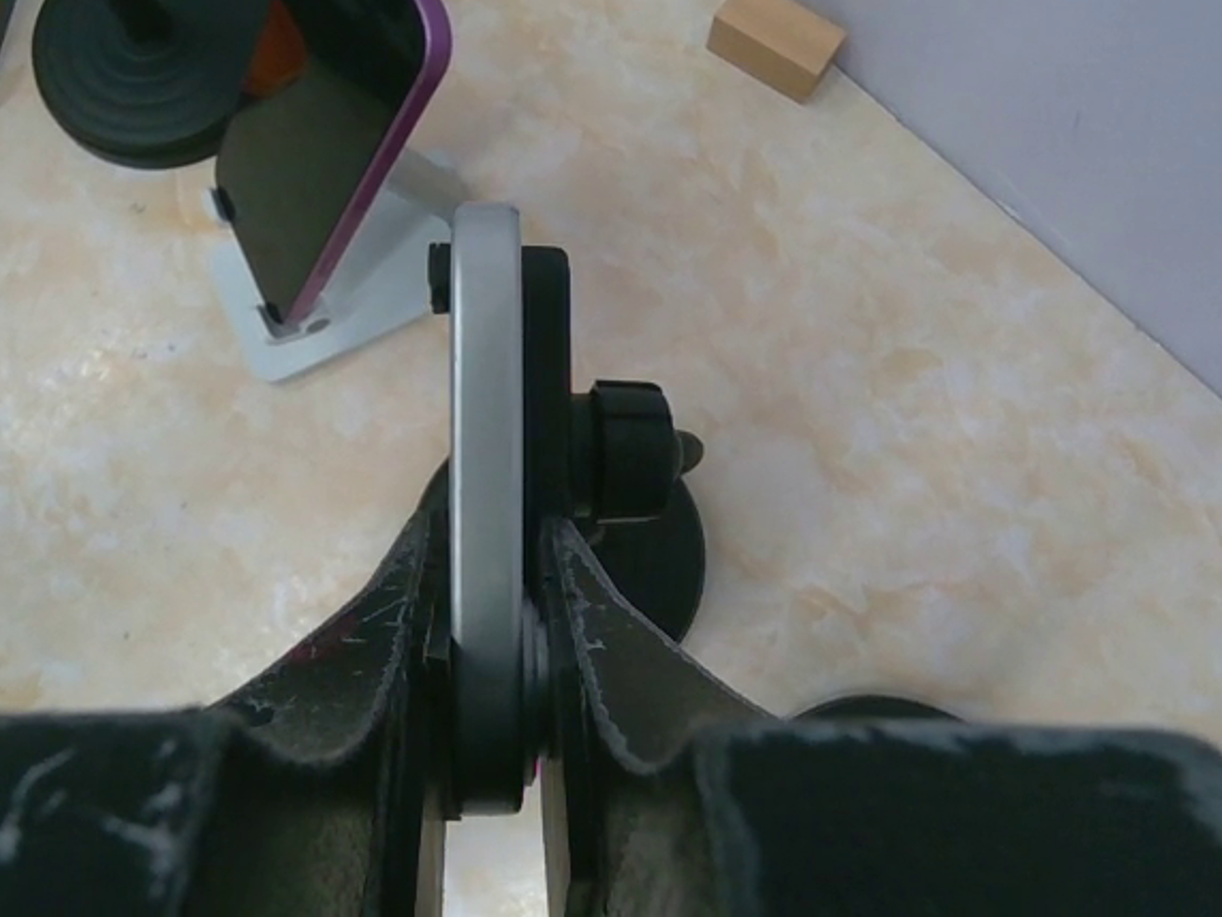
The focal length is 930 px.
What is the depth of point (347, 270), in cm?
38.1
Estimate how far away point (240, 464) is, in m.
0.373
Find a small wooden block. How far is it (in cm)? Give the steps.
Pixel: (774, 39)
Endpoints: (720, 7), (825, 69)
Size in the image = √((825 − 720)² + (69 − 7)²) = 122 px
Real size ≈ 5.1 cm
Depth = focal length × real size / size in the image = 930 × 5.1 / 122 = 38.9 cm
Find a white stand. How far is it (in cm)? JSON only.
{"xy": [377, 291], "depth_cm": 37.9}
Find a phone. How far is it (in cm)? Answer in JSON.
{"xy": [357, 18], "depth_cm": 24.5}
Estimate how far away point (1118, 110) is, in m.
0.316
